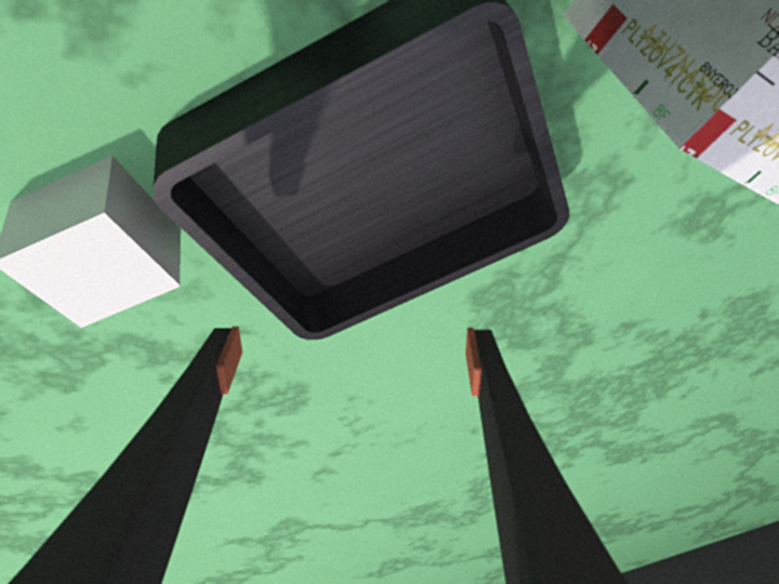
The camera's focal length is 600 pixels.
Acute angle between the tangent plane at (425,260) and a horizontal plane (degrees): 90 deg
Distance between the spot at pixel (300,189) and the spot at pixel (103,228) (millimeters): 52 millimetres
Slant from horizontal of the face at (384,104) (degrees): 0 deg
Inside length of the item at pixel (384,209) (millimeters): 84 millimetres
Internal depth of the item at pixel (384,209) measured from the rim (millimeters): 16 millimetres
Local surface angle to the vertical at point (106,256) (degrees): 90 deg
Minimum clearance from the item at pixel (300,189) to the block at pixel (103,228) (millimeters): 10 millimetres
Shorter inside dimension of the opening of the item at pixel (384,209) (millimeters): 71 millimetres
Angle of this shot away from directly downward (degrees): 50 deg
